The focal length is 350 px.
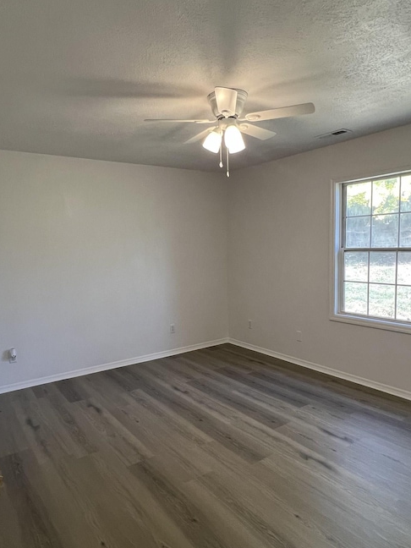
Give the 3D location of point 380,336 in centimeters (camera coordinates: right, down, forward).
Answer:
(179, 64, 376)

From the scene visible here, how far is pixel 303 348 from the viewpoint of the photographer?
14.8 ft

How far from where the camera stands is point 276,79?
2325mm

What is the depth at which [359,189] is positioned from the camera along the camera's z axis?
3984mm

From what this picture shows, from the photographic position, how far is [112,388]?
3.81 m

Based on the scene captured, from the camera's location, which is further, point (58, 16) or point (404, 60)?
point (404, 60)

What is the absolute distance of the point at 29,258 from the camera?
3.82m

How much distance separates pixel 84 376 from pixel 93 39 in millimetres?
3532

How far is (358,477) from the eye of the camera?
95.0 inches

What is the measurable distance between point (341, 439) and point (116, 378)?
2.47 metres

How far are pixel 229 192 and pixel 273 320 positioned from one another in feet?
6.61

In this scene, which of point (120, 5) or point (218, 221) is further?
point (218, 221)

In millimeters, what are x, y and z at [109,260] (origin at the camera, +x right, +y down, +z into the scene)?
(-1226, -173, 4396)

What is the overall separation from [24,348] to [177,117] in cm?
293

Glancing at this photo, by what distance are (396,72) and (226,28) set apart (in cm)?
124

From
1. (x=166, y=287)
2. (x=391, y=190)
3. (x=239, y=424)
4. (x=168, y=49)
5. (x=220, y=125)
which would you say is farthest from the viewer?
(x=166, y=287)

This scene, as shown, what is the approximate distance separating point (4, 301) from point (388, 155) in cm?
422

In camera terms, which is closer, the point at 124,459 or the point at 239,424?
the point at 124,459

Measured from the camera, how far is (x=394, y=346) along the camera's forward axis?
367 cm

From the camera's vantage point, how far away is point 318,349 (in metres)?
4.34

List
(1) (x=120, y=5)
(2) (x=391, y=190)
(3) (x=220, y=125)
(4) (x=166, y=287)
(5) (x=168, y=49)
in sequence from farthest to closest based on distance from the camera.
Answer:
(4) (x=166, y=287), (2) (x=391, y=190), (3) (x=220, y=125), (5) (x=168, y=49), (1) (x=120, y=5)

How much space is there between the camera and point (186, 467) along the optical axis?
8.10 feet

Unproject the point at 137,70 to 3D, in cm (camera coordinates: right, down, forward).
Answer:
(-41, -121, 211)
